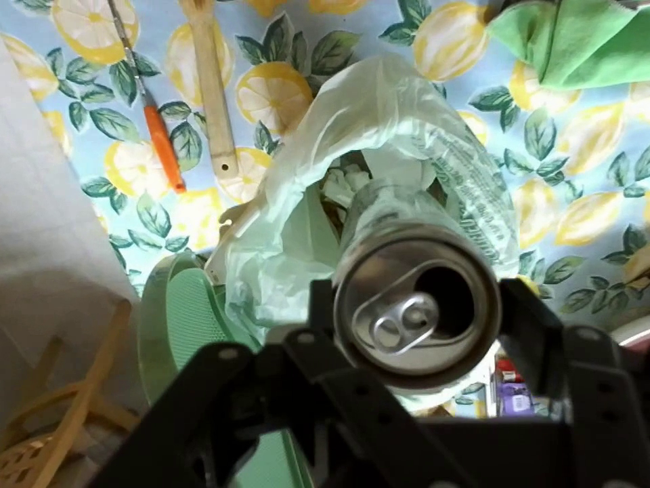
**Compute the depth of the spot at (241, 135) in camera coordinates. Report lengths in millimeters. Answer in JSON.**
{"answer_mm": 548}

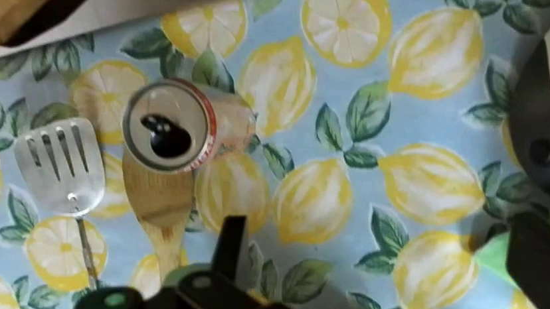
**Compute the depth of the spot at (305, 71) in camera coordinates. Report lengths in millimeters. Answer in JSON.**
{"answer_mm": 431}

